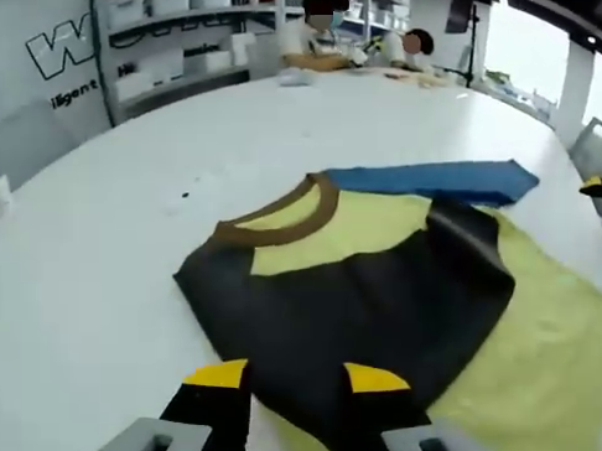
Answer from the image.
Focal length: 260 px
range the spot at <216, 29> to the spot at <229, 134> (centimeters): 253
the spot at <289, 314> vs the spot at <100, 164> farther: spot at <100, 164>
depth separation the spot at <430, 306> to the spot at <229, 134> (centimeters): 27
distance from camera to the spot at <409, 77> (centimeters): 115
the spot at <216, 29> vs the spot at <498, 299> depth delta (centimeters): 185
